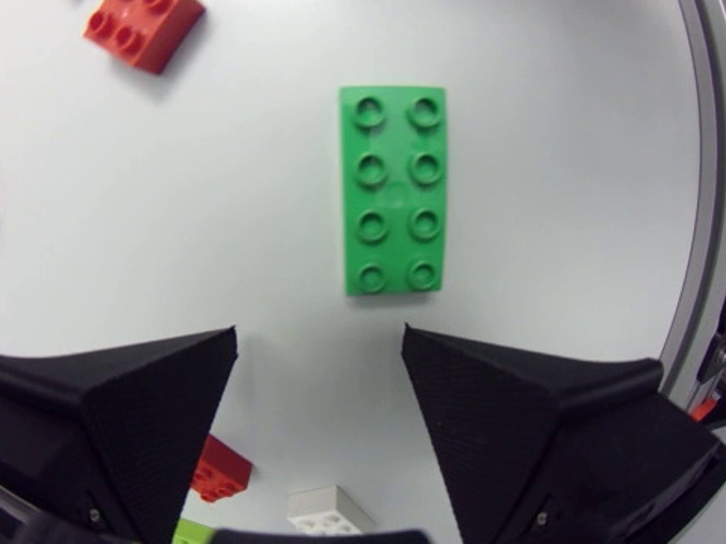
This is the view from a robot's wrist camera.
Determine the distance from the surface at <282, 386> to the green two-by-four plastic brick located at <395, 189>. 97 mm or so.
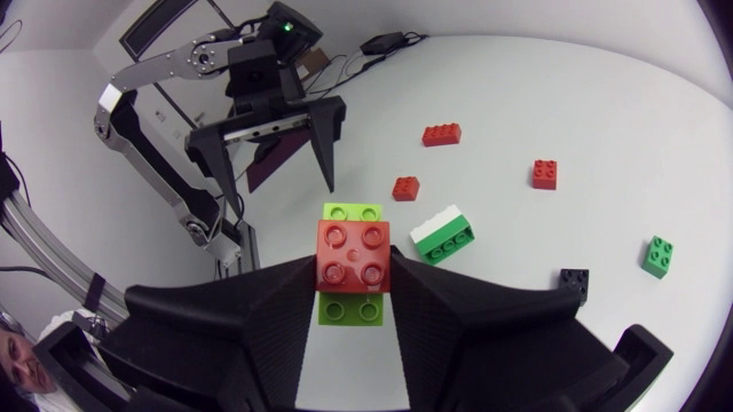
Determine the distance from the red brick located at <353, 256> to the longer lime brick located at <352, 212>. 33 mm or so.
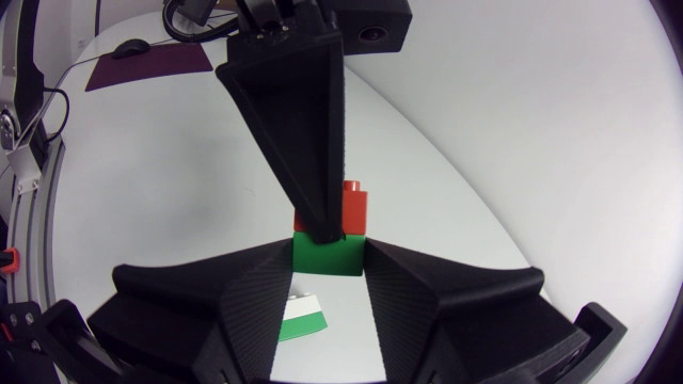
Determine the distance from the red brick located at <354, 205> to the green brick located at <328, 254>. 24 mm or so.
